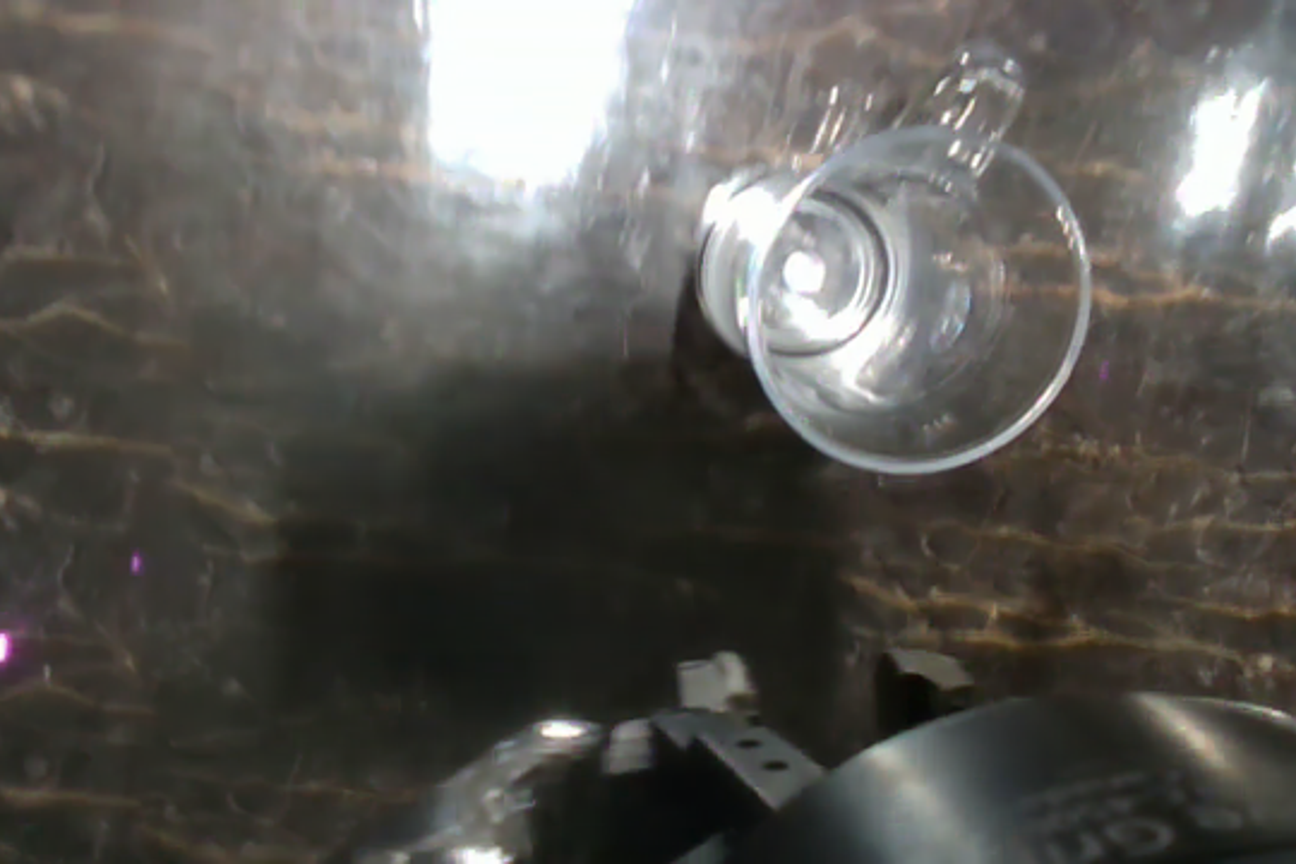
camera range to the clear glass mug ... 15.8 in
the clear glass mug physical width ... 3.6 in
